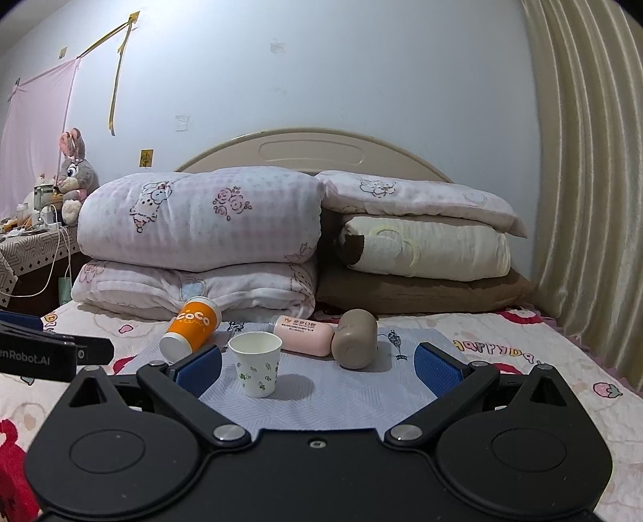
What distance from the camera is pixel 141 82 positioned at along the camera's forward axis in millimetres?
1049

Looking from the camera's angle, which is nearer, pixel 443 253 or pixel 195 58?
pixel 443 253

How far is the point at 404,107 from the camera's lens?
1054 mm

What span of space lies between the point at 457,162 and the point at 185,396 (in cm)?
131.5

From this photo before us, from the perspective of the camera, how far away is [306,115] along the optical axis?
3.571 ft

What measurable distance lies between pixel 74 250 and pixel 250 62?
1162 millimetres

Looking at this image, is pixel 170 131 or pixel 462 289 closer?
pixel 462 289

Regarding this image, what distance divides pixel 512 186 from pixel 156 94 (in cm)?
171.0

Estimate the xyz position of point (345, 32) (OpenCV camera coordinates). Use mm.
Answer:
(125, -1066, 968)

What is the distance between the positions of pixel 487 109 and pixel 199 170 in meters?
1.27

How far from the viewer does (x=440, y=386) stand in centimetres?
10.7

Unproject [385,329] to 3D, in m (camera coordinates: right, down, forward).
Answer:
(0.148, 0.108, 0.631)

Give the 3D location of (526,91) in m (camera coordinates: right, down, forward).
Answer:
(1.014, -0.905, 0.966)

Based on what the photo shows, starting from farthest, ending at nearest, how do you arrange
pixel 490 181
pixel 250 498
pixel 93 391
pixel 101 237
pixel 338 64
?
pixel 490 181, pixel 338 64, pixel 101 237, pixel 93 391, pixel 250 498

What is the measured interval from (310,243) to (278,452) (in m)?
0.61

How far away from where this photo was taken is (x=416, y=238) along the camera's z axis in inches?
27.72

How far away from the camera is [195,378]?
10.5cm

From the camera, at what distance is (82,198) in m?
1.07

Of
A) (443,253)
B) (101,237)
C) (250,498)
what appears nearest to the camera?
(250,498)

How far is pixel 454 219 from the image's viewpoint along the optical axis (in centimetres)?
73.0

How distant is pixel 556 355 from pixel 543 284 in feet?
2.19

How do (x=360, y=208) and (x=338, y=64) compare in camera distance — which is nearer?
(x=360, y=208)

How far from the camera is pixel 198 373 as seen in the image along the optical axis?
0.11m
